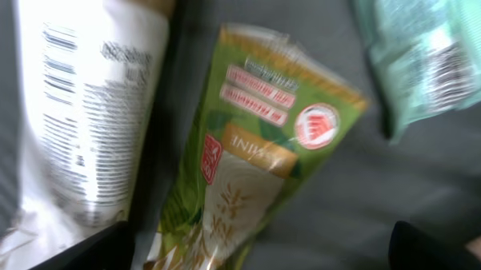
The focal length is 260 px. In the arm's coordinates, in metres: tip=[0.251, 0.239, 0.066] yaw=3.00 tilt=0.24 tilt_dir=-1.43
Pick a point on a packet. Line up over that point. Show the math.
Packet: at (93, 41)
Spot straight below the gripper: (261, 190)
Offset right in the picture ≈ -0.051 m
Offset up in the picture ≈ 0.067 m
Picture right, in the arm's axes = (cos(yaw), sin(yaw)) = (cos(3.00), sin(3.00)) = (-0.990, 0.141)
Picture up, in the arm's axes = (-sin(yaw), cos(yaw)) = (-0.141, -0.990)
Move = offset right × picture right + offset up × picture up = -0.051 × (-0.990, 0.141) + 0.067 × (-0.141, -0.990) = (0.041, -0.074) m
Target = tip + move = (0.251, 0.239) + (0.041, -0.074) = (0.292, 0.165) m
Length of the move = √(0.041² + (-0.074)²) = 0.085 m
Lined up before moving (within 0.02 m)? 0.085 ≥ 0.02, so no
